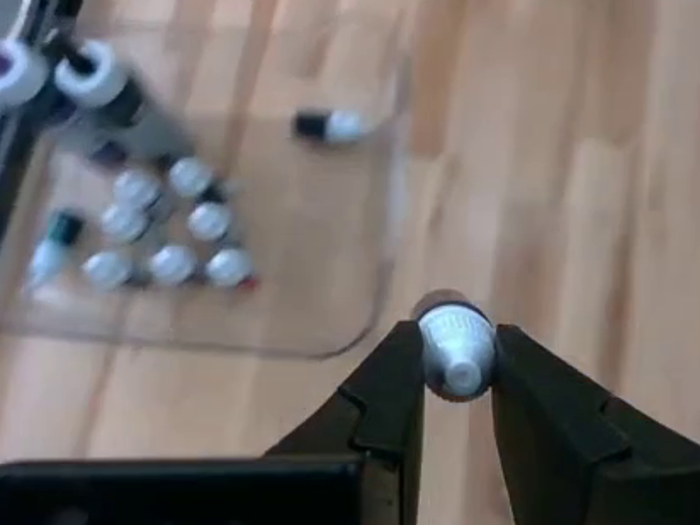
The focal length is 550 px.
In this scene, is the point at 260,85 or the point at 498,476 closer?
the point at 498,476

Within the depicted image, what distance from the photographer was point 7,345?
37.3 cm

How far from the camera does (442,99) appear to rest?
0.37m

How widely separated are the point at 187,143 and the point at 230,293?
10.2cm

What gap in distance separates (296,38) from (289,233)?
14.4 cm

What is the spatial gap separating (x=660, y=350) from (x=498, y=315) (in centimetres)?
10.3

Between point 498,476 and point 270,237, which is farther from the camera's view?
point 270,237

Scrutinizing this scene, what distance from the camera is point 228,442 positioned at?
0.34m

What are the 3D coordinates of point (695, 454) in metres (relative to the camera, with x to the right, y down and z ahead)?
(0.038, 0.021, 0.055)

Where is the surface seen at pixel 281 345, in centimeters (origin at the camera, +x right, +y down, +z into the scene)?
(-4.2, 5.2, 35.1)

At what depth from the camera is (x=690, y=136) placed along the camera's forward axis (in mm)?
345

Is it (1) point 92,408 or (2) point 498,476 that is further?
(1) point 92,408

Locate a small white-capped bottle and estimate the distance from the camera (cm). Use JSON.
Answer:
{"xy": [451, 347], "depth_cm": 10.2}

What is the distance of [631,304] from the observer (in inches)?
12.92

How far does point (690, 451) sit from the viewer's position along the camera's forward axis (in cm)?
5.6

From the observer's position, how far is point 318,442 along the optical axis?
6.2cm

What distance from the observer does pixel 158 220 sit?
37.3 centimetres
